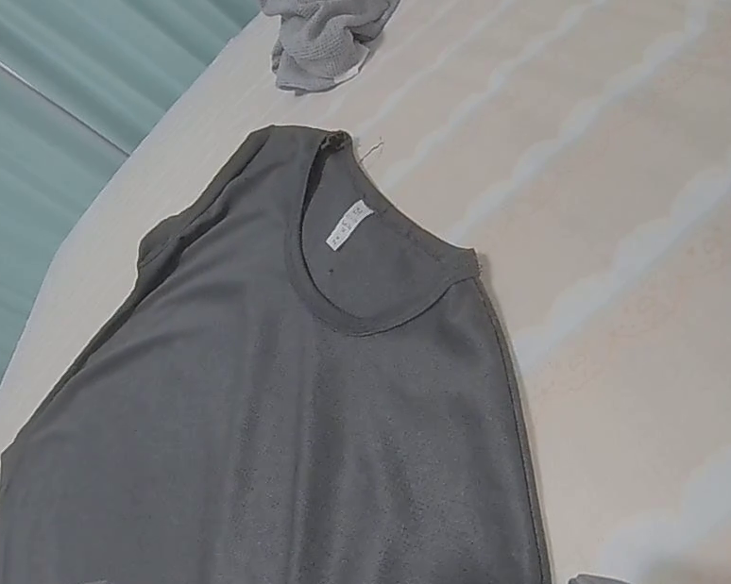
Which is at less depth: point (588, 250) or point (158, 375)?
point (588, 250)

How far from the camera would you say point (271, 369) is, in inches?
10.1

Find the distance between point (562, 349) and the camera. (in inches)
6.3

